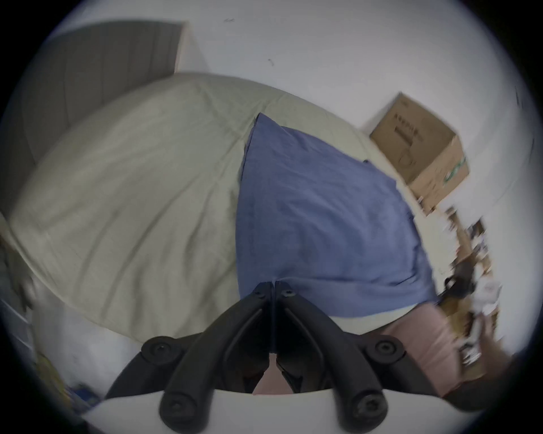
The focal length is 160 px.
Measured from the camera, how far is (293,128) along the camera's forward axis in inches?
17.17

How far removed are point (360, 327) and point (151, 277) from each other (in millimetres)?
282

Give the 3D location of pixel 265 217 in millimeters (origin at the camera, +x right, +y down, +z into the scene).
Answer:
(-8, 0, 216)

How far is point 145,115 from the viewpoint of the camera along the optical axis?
25.7 centimetres

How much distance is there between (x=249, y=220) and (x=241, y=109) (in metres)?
0.386

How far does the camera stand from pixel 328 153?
397 millimetres

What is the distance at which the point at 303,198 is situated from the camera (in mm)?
259

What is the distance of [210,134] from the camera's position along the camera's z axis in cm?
28.1

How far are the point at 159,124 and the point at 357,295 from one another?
19.23 inches

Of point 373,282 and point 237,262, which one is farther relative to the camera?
point 373,282

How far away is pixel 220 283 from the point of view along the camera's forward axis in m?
0.154

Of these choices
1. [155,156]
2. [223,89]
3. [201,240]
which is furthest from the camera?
[223,89]

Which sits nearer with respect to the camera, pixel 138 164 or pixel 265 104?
pixel 138 164

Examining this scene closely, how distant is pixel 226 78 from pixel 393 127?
117.2cm

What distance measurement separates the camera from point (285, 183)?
268mm

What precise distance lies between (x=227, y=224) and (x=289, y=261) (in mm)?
90

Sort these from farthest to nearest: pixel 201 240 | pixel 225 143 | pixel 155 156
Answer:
pixel 225 143 > pixel 155 156 > pixel 201 240

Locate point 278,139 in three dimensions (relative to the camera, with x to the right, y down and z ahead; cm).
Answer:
(1.5, -18.5, 34.8)

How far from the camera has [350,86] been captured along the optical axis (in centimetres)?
76.1

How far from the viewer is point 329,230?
243 mm

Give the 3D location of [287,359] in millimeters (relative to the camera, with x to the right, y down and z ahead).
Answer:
(10, 89, 75)

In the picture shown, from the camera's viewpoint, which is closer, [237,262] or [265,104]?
[237,262]

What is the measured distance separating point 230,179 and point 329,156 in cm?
28.7
